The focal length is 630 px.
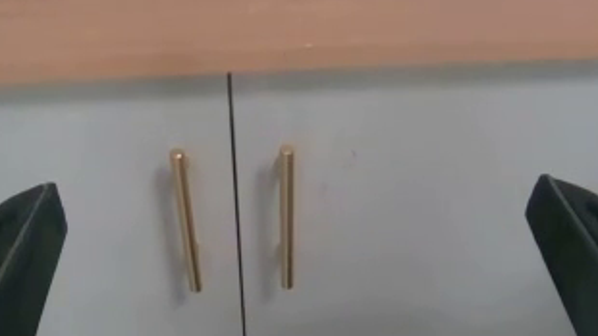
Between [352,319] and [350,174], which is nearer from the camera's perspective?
[350,174]

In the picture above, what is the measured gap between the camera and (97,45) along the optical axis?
40.8 cm

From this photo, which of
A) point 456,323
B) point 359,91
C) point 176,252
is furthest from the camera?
point 456,323

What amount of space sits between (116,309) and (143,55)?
0.26 m

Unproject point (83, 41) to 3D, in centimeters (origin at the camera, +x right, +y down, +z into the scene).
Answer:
(-14.2, -8.3, 41.3)

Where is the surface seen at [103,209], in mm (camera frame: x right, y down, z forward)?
(-152, 32, 477)

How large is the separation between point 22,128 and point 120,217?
101 mm

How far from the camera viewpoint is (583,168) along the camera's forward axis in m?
0.50

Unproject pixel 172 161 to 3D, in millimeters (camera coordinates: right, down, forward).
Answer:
(-90, -5, 445)

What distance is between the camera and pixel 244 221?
49.7 centimetres

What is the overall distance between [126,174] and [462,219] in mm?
269

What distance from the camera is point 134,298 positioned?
542 millimetres

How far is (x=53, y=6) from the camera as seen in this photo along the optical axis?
459 millimetres

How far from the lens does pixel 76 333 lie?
56.6 centimetres

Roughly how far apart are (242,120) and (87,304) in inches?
9.36

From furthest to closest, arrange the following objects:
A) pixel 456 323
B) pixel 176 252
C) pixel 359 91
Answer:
1. pixel 456 323
2. pixel 176 252
3. pixel 359 91

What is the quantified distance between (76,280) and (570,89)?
41.1 centimetres

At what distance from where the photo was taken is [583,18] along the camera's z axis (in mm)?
458

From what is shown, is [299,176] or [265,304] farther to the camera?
[265,304]

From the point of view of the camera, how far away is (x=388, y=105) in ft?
1.46

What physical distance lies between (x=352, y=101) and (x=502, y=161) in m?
0.13

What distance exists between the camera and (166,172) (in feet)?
1.52

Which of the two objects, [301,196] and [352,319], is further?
[352,319]
